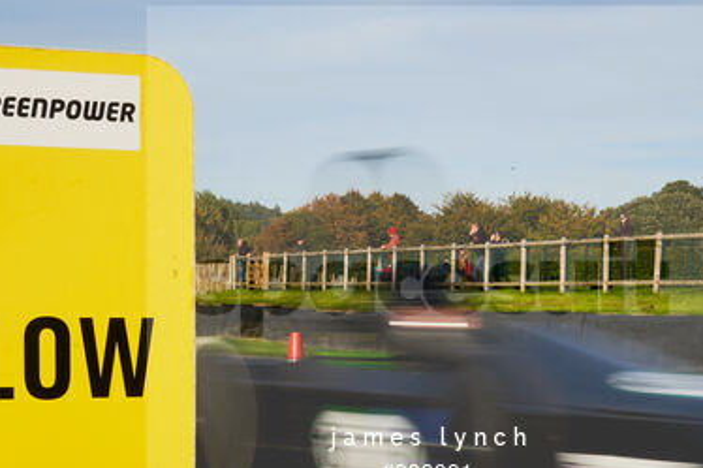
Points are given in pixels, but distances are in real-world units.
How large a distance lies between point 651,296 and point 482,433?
4.36 feet

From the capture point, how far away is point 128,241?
4436 mm

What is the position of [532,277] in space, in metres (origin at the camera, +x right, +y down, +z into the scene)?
(0.81, 0.19, 6.96)

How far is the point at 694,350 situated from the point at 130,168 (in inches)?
160

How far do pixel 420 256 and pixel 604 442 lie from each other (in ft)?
4.41

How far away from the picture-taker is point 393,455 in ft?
25.6

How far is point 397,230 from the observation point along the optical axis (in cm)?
648

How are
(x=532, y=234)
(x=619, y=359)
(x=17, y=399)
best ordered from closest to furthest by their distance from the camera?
(x=17, y=399), (x=532, y=234), (x=619, y=359)

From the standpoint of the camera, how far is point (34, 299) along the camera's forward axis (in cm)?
434

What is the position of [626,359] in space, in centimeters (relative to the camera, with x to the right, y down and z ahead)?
(132, 60, 749)

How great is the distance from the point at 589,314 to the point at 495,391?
22.6 inches

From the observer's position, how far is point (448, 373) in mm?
7208

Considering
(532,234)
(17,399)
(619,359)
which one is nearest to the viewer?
(17,399)

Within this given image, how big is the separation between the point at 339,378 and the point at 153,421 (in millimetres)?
3287

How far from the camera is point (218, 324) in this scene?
25.4 ft

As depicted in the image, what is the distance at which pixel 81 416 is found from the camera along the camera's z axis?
4379mm

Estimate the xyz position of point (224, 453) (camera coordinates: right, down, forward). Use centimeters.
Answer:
(-71, 123, 884)

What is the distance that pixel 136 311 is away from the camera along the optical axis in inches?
174

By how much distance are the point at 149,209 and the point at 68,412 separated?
60 cm

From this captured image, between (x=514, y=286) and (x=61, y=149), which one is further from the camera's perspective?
(x=514, y=286)

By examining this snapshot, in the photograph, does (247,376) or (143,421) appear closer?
(143,421)

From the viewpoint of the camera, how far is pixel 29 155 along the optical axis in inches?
172
